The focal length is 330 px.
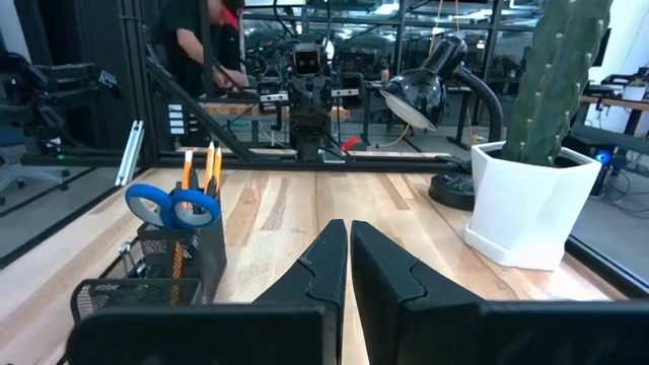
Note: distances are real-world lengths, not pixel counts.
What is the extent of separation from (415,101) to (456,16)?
502.7cm

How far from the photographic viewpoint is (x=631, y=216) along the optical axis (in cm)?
230.7

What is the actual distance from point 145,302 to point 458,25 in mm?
5401

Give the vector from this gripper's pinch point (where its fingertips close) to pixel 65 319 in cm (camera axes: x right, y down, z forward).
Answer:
(-25.7, 11.5, 20.3)

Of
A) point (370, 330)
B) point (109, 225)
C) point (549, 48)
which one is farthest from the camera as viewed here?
point (109, 225)

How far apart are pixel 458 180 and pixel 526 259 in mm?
240

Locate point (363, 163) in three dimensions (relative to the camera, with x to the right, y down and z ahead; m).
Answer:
(0.095, -0.039, 0.773)

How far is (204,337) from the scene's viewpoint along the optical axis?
0.036 m

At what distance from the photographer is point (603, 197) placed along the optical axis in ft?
8.715

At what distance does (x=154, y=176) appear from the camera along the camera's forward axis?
2.276 ft

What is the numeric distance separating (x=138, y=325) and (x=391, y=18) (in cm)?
513.3

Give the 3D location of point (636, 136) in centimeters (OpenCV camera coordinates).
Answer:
(257.9, -36.3, 268.5)

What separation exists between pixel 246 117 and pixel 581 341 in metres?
1.771

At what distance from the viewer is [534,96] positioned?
38.3cm

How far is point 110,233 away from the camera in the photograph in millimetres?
469

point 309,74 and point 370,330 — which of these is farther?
point 309,74

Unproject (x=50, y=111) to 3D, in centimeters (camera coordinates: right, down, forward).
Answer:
(-60.3, -15.4, 72.1)

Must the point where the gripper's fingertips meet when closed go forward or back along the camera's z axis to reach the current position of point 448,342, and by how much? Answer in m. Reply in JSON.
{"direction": "back", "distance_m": 0.067}

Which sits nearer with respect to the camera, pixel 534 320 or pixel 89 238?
pixel 534 320

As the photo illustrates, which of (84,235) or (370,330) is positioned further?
(84,235)

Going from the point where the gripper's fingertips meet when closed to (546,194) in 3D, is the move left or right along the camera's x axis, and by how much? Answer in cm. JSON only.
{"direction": "right", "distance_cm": 24.5}

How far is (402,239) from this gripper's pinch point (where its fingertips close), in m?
0.389

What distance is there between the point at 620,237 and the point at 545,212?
2.284 meters

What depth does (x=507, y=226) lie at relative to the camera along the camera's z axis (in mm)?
411

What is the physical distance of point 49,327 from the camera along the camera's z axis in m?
0.303

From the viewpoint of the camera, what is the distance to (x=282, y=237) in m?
0.475

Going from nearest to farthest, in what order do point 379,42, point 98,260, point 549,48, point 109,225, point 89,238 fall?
1. point 549,48
2. point 98,260
3. point 89,238
4. point 109,225
5. point 379,42
